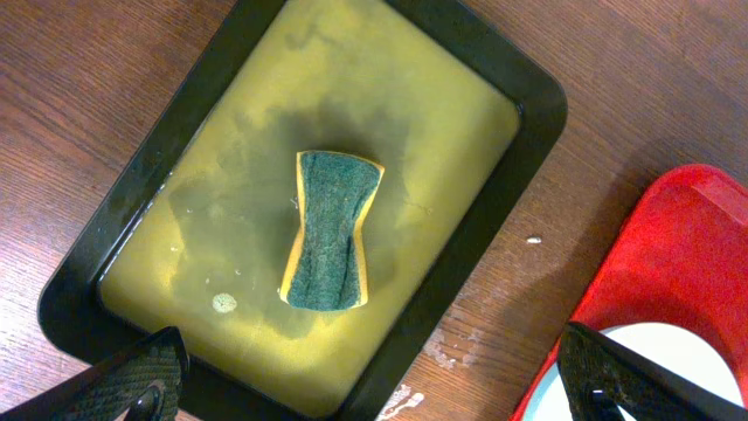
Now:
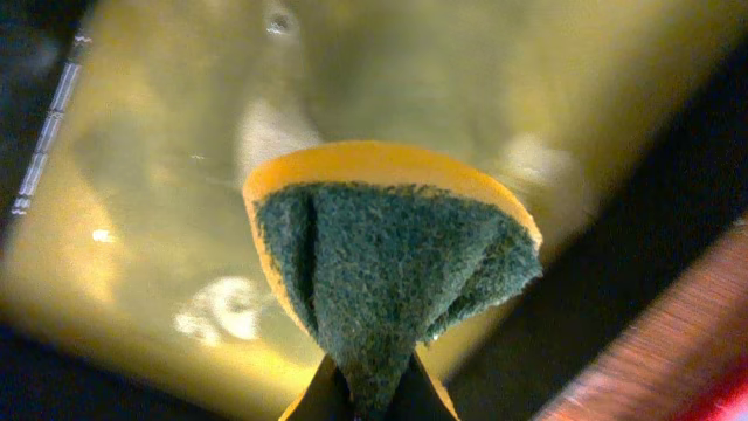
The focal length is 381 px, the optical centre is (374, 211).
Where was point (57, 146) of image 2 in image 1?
[162, 194]
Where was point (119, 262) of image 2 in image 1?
[183, 264]
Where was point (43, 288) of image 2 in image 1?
[131, 282]
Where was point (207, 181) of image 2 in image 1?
[243, 214]
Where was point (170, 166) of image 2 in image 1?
[223, 206]
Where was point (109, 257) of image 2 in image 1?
[177, 261]
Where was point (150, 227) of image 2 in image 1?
[206, 242]
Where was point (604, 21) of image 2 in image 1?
[446, 135]
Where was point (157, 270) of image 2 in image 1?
[205, 270]
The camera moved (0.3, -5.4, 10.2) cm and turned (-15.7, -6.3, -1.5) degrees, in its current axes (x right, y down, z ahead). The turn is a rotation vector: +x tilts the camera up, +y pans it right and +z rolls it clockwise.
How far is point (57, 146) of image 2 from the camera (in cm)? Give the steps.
Match in image 1: (162, 194)
Lens distortion: small
Without the rotation = (162, 194) rotated by (15.7, 6.3, 1.5) degrees = (207, 84)
Parallax in x = 207 - 57 = 150 px
Pixels from centre = 207 - 374 = -167 px
Depth = (focal length * move right - pixels from centre * move ahead) / parallax = (381 * 0.3 - (-167) * 10.2) / 150 = (114.3 - (-1703.4)) / 150 = 1817.7 / 150 = 12.1 cm
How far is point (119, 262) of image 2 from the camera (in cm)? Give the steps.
Match in image 1: (183, 264)
Lens distortion: small
Without the rotation = (183, 264) rotated by (15.7, 6.3, 1.5) degrees = (233, 155)
Parallax in x = 233 - 119 = 114 px
Pixels from centre = 233 - 374 = -141 px
Depth = (focal length * move right - pixels from centre * move ahead) / parallax = (381 * 0.3 - (-141) * 10.2) / 114 = (114.3 - (-1438.2)) / 114 = 1552.5 / 114 = 13.6 cm
